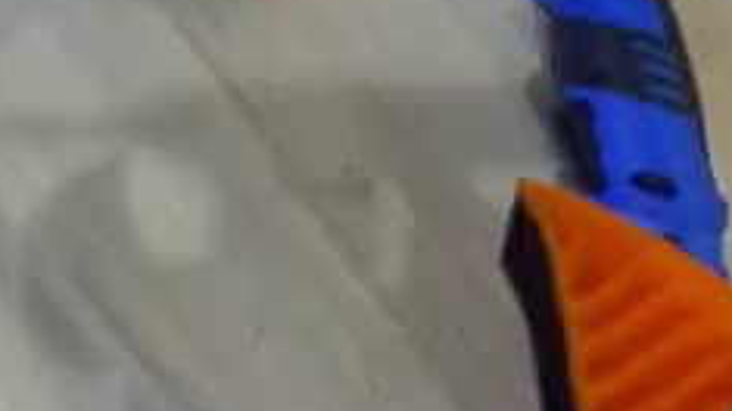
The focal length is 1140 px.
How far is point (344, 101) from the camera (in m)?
0.43
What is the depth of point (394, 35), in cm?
43.1
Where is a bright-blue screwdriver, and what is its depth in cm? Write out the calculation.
Pixel: (633, 94)
Opposite edges: (555, 132), (697, 97)
Apparent size = sqrt((697 - 555)**2 + (132 - 97)**2) = 146 px
Actual size ~ 5.3 cm
Depth = focal length * actual size / apparent size = 1140 * 5.3 / 146 = 41.4 cm
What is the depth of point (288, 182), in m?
0.44
